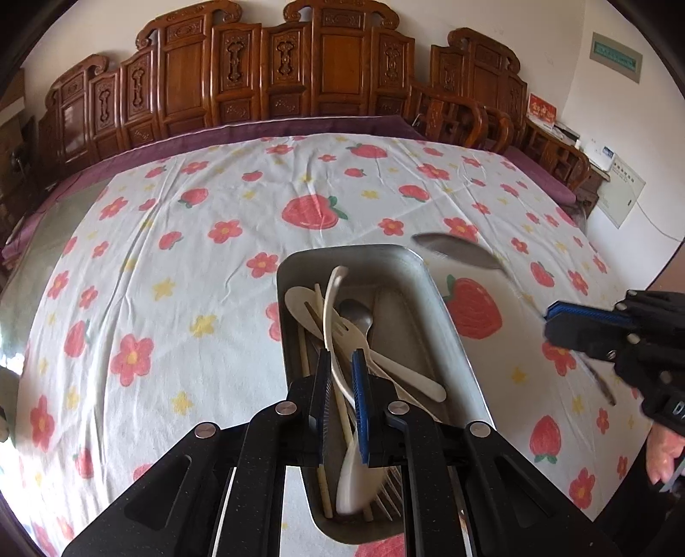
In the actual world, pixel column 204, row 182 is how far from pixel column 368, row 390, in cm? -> roughly 42.8 cm
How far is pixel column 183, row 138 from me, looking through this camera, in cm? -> roughly 79.5 cm
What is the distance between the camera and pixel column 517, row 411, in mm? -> roughly 188 mm
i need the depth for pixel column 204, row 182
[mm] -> roughly 370 mm
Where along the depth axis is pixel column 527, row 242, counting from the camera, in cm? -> roughly 35.1 cm
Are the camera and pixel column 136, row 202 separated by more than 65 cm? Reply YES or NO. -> NO
